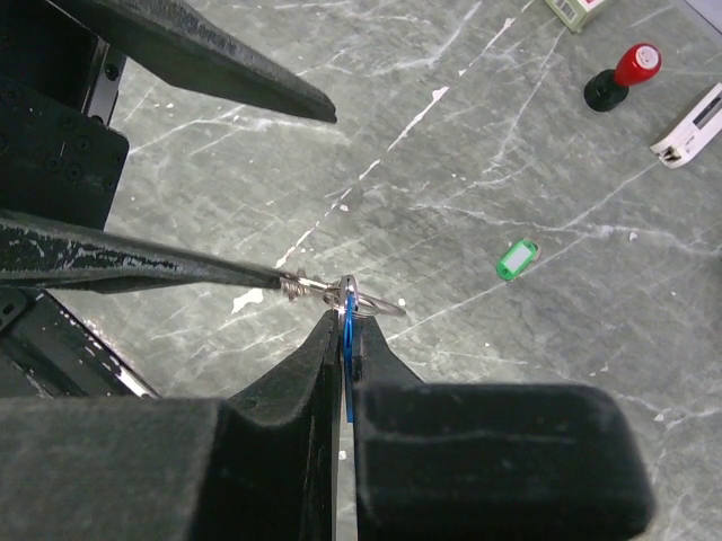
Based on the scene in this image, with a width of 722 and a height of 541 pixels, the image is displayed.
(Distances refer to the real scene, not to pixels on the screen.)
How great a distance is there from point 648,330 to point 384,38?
0.424 m

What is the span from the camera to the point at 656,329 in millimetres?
472

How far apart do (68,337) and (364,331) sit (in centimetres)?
41.0

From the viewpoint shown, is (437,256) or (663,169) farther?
(663,169)

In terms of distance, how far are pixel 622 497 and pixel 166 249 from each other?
128mm

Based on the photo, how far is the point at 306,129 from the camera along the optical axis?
45.9 cm

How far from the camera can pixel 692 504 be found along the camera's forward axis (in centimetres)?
45.6

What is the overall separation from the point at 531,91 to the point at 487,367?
305mm

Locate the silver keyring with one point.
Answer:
(375, 302)

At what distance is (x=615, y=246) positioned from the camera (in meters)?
0.478

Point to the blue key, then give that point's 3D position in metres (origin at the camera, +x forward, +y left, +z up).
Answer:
(349, 338), at (0.117, 0.005, -0.019)

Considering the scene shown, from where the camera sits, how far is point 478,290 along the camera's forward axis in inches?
18.04

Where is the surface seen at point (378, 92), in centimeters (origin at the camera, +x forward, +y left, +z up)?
(47.1, -1.0, 18.6)

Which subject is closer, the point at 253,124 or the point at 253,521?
the point at 253,521

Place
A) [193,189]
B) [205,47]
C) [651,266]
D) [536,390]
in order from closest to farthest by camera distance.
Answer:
[536,390]
[205,47]
[193,189]
[651,266]

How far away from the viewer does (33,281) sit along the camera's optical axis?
119 millimetres

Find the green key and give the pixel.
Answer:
(517,258)

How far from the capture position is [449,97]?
478 mm

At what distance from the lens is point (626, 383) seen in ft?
1.519

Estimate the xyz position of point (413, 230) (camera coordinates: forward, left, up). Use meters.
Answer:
(0.458, -0.045, 0.038)
